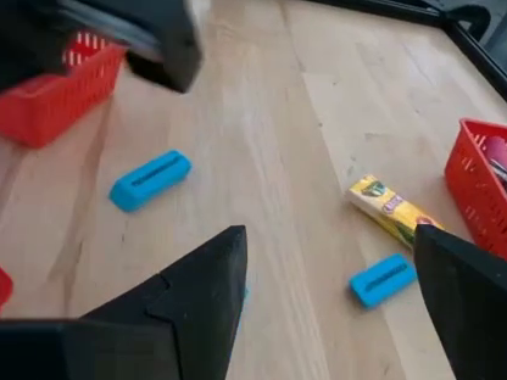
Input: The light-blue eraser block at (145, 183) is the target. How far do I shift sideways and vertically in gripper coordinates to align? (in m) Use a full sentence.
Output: In the gripper's frame, pointing the fingers straight at the light-blue eraser block at (145, 183) calls for a shift of 0.111 m left and 0.045 m down.
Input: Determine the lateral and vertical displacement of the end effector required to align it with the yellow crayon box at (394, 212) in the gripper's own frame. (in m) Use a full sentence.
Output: In the gripper's own frame, pointing the fingers straight at the yellow crayon box at (394, 212) calls for a shift of 0.067 m right and 0.078 m down.
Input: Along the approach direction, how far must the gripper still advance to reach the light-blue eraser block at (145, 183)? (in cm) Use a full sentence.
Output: The gripper's remaining advance to be level with the light-blue eraser block at (145, 183) is 15.3 cm.
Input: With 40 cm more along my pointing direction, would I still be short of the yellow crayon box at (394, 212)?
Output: No.
